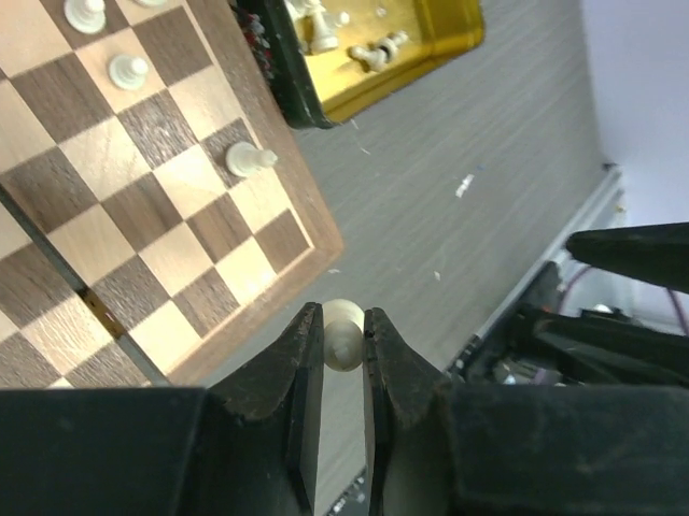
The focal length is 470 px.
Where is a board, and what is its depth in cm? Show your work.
Position in the image: (194, 244)
Edges: (25, 216), (245, 45)
Size in pixels = sqrt((245 - 25)**2 + (216 - 45)**2) = 279 px
Actual size ~ 14.2 cm
Distance from the camera = focal length * actual size / size in pixels = 470 * 14.2 / 279 = 23.9 cm
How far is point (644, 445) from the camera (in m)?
0.031
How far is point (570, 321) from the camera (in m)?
0.151
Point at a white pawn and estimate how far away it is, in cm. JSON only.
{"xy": [248, 158], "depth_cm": 25.1}
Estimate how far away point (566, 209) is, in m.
0.585
